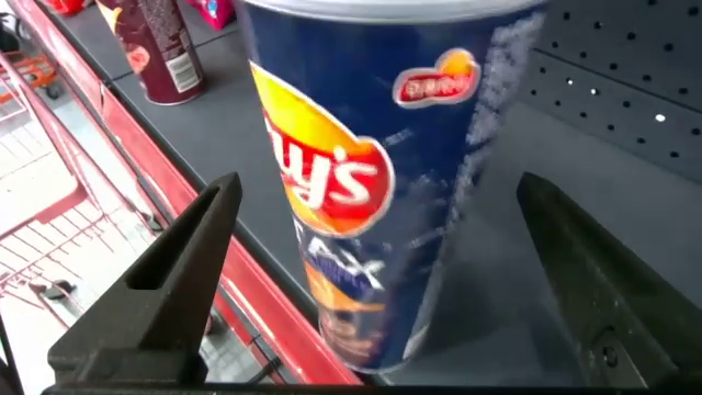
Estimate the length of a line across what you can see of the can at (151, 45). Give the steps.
Actual size ~ 5.9 cm
Edge pixels: (127, 59), (184, 28)
Apparent size = sqrt((184 - 127)**2 + (59 - 28)**2) = 65 px
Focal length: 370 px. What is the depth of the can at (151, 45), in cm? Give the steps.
Distance from the camera = focal length * actual size / apparent size = 370 * 5.9 / 65 = 33.6 cm
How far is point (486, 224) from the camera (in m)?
0.27
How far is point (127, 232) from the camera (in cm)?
133.7
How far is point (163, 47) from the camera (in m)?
0.34
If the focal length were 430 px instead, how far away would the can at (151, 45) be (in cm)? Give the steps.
Distance from the camera = focal length * actual size / apparent size = 430 * 5.9 / 65 = 39.0 cm
